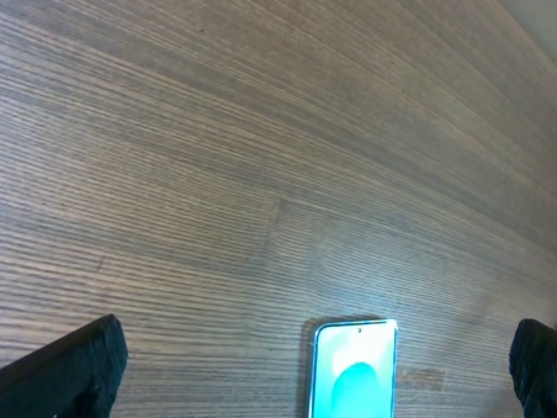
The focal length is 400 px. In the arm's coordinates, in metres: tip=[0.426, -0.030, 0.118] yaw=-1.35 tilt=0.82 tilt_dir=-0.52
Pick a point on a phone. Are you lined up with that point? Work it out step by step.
Phone: at (353, 374)
Where the gripper would land, going straight down: (168, 287)
Error right in the picture ≈ 0.117 m
Error up in the picture ≈ -0.062 m
Picture right, in the arm's axes = (cos(yaw), sin(yaw)) = (cos(-1.35), sin(-1.35)) = (0.219, -0.976)
Picture up, in the arm's axes = (-sin(yaw), cos(yaw)) = (0.976, 0.219)
Move = error right × picture right + error up × picture up = 0.117 × (0.219, -0.976) + (-0.062) × (0.976, 0.219) = (-0.035, -0.128) m
Target = tip + move = (0.426, -0.030) + (-0.035, -0.128) = (0.391, -0.158) m
Distance to move = √((-0.035)² + (-0.128)²) = 0.133 m
Lined up (within 0.02 m)? 0.133 ≥ 0.02, so no
